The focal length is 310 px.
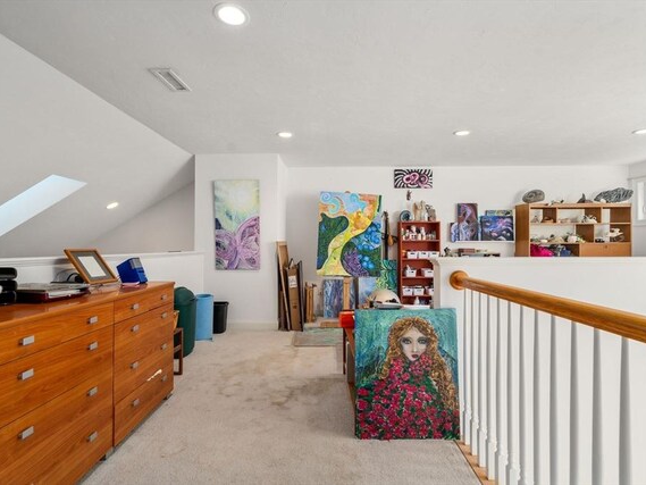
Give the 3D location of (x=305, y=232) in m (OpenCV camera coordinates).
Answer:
(-0.28, -0.16, 5.07)

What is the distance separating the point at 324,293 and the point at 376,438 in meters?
3.06

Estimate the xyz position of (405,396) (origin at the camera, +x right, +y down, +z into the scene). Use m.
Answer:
(0.50, 0.93, 1.86)

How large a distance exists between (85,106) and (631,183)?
7.37 meters

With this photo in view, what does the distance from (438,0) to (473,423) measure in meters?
2.29

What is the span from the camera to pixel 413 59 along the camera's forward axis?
2.09 meters

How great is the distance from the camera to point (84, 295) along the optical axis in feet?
5.62

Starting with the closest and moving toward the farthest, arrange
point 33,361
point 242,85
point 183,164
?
1. point 33,361
2. point 242,85
3. point 183,164

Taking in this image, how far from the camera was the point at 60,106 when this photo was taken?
8.20 feet

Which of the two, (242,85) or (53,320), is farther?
(242,85)

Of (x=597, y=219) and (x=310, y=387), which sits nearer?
(x=310, y=387)

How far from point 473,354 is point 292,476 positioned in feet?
3.95

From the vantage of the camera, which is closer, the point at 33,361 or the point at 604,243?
the point at 33,361

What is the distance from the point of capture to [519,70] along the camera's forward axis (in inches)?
87.7

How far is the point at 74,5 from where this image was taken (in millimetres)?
1612

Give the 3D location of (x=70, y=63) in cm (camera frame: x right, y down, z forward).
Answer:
(-172, -122, 213)

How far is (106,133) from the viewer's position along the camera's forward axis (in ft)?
10.1

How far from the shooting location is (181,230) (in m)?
5.26

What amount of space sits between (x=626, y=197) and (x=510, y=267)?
14.8 ft

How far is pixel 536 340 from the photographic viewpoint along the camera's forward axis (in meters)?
1.28

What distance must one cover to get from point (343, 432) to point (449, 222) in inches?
159

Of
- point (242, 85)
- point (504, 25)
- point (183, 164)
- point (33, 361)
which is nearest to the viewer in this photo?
point (33, 361)

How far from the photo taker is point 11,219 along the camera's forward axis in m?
3.53
